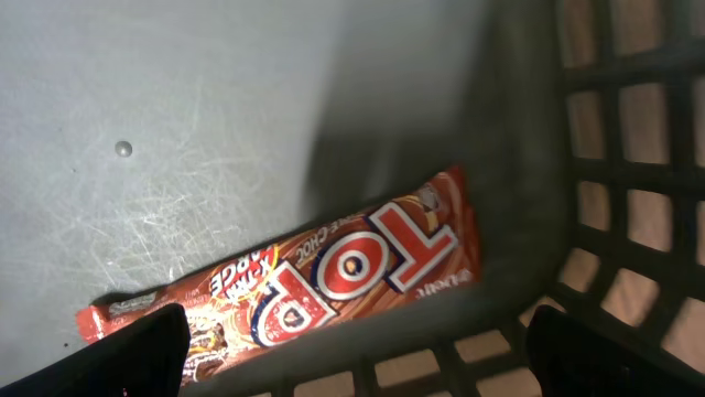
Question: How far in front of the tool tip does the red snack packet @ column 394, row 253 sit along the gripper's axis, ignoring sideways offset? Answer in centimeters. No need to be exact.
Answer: 6 centimeters forward.

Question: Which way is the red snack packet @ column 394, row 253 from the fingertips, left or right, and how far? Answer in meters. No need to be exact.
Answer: 0.02 meters right, approximately.

